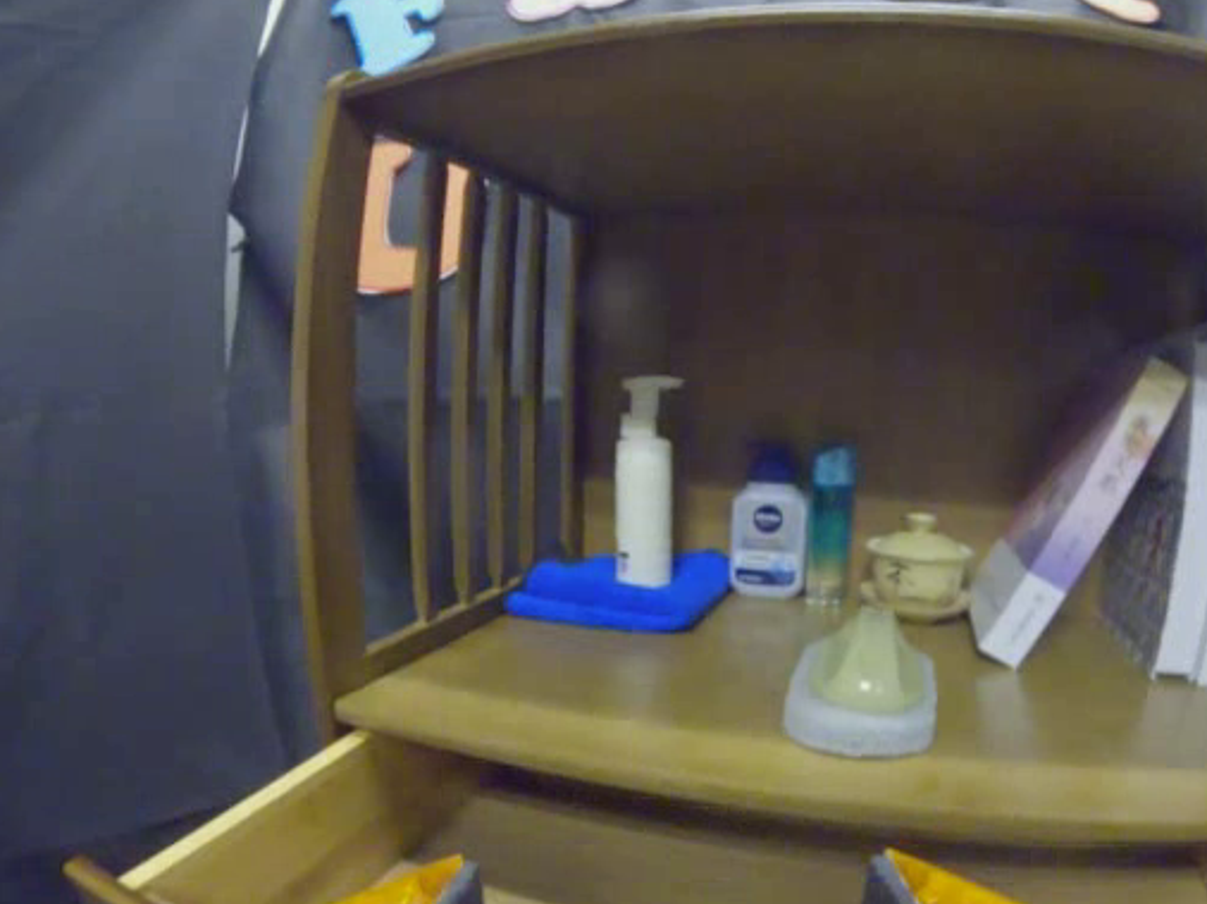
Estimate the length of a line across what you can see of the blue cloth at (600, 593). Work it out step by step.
Physical size ≈ 16.5 cm
Edges: (506, 596), (728, 590)
Size in the image = √((728 − 506)² + (596 − 590)²) = 222 px
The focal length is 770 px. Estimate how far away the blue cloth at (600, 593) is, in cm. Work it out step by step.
Distance = focal length × physical size ÷ size in the image = 770 × 16.5 ÷ 222 = 57.2 cm
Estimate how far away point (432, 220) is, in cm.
41.2
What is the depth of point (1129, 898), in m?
0.363
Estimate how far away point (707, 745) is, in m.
0.357
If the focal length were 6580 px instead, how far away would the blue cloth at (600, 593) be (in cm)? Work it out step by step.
Distance = focal length × physical size ÷ size in the image = 6580 × 16.5 ÷ 222 = 489.1 cm
